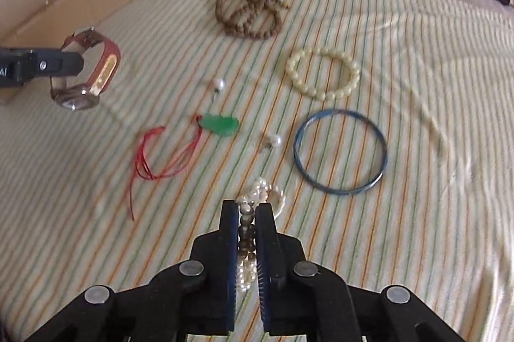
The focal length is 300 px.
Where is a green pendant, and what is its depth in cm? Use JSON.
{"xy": [220, 124], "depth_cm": 22.5}
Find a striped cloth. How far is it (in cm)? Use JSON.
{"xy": [471, 218], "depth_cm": 16.5}
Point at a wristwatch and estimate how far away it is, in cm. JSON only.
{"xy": [81, 96], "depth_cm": 17.3}
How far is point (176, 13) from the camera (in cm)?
31.3
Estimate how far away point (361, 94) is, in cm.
23.3
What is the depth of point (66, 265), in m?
0.17
